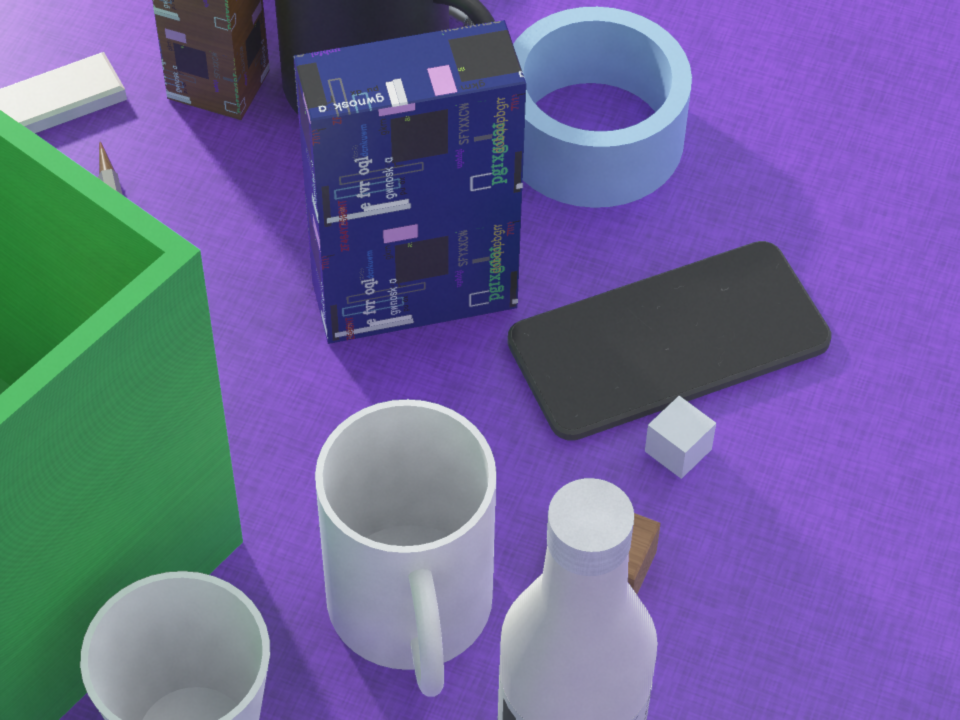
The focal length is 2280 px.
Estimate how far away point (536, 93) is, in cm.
120.8
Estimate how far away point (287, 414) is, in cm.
109.8
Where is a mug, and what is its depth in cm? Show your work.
Pixel: (407, 501)
Endpoints: (322, 548), (493, 548)
Span in the image = 493 - 322 = 171 px
Actual span ~ 7.3 cm
Distance = focal length * actual span / span in the image = 2280 * 7.3 / 171 = 97.3 cm
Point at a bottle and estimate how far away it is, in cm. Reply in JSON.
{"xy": [580, 619], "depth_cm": 82.7}
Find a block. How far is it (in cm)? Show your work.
Pixel: (680, 437)
Endpoints: (661, 462), (699, 411)
Span in the image = sqrt((699 - 661)**2 + (462 - 411)**2) = 64 px
Actual span ~ 3.0 cm
Distance = focal length * actual span / span in the image = 2280 * 3.0 / 64 = 106.9 cm
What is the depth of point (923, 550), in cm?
105.7
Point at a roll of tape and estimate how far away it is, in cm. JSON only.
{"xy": [612, 62], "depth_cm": 120.7}
